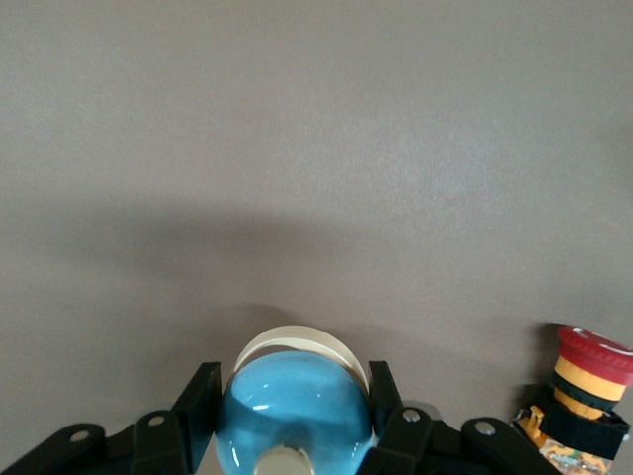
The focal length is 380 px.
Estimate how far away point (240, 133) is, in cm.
19.5
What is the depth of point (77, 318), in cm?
20.3
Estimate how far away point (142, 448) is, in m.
0.097
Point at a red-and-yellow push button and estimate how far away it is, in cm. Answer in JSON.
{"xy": [585, 386], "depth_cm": 17.8}
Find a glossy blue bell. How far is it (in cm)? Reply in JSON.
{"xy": [292, 406], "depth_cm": 12.0}
